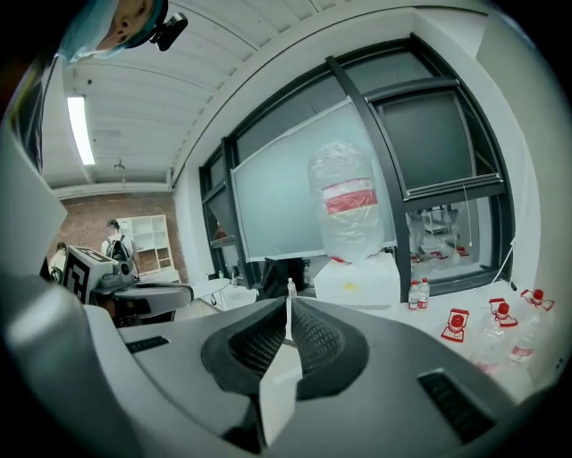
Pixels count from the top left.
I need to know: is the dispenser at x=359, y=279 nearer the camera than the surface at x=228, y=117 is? yes
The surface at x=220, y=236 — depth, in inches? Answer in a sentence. From the viewpoint of this photo, the surface at x=220, y=236 is 88.2 in away.
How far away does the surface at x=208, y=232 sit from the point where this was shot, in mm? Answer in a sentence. The depth of the surface at x=208, y=232 is 2433 mm.
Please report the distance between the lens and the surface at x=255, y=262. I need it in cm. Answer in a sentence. Measured from the camera, the surface at x=255, y=262 is 191.0 cm away.
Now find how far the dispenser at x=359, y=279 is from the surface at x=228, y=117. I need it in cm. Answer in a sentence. From the surface at x=228, y=117 to the dispenser at x=359, y=279 it is 234.8 cm.
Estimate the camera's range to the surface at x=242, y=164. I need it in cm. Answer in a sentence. The surface at x=242, y=164 lies at roughly 173.7 cm from the camera.
